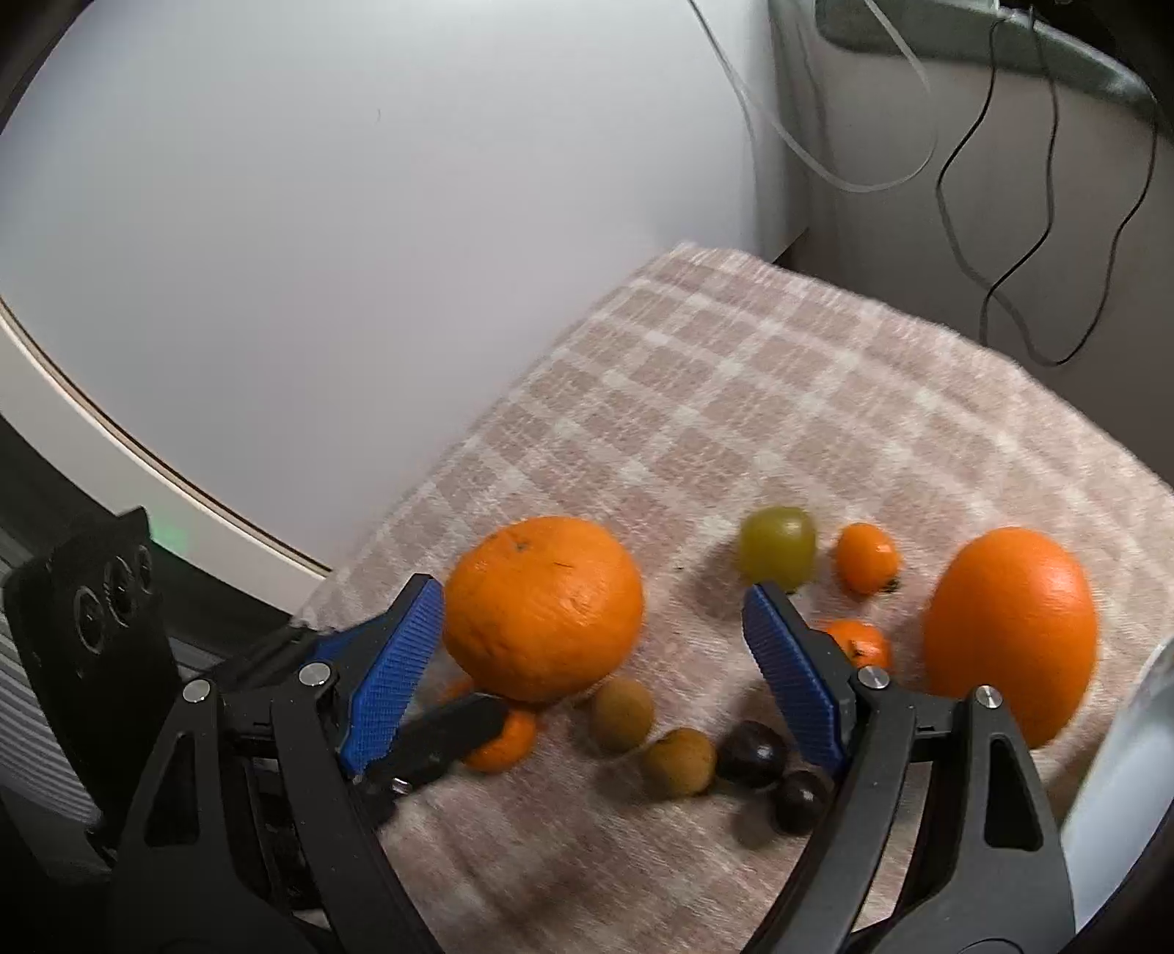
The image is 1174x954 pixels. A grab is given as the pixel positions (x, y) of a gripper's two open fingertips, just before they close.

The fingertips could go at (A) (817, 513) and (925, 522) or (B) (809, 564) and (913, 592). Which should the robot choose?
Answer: B

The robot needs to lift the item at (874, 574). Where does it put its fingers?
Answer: [[813, 531], [919, 599]]

